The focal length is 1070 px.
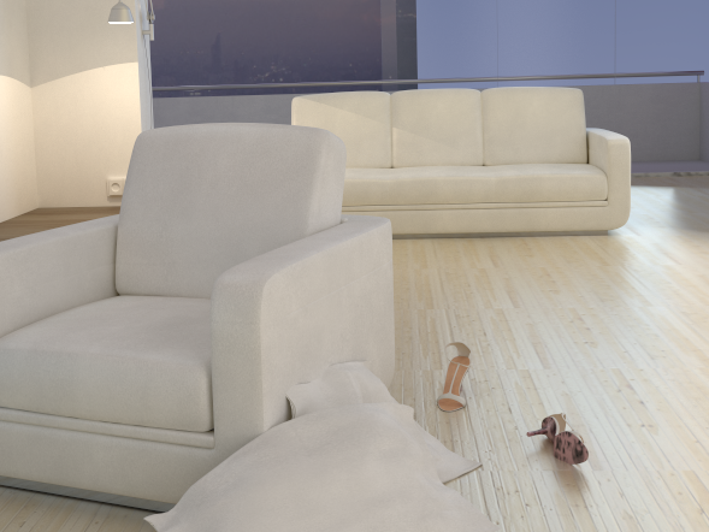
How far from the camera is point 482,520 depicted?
2.38 metres

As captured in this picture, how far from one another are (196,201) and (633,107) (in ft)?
22.8

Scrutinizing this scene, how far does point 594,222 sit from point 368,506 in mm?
4268

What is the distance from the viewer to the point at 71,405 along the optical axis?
2484mm

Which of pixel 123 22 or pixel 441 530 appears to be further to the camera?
pixel 123 22

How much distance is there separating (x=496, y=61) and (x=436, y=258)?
399 cm

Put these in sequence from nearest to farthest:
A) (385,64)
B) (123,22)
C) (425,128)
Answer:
(123,22)
(425,128)
(385,64)

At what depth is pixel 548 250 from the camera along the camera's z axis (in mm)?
5782

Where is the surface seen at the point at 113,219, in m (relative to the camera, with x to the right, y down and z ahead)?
(-0.72, -0.14, 3.15)

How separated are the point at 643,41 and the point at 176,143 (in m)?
6.91

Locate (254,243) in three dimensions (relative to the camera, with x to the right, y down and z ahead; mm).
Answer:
(-270, -61, 2878)

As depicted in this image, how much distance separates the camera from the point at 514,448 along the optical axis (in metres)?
2.86

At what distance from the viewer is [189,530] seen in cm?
215

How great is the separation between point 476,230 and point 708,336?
2.42m

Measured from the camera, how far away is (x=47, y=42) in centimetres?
671

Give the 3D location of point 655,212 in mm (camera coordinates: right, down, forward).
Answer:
(1988, -358, 7121)

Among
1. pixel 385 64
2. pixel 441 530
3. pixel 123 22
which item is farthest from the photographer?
pixel 385 64

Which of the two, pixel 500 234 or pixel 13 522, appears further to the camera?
pixel 500 234

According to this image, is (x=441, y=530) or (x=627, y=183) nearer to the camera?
(x=441, y=530)

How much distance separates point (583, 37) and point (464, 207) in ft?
11.6

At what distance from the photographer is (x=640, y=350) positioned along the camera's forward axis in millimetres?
3770

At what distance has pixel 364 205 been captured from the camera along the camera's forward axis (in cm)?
625

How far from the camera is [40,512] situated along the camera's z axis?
2505 millimetres
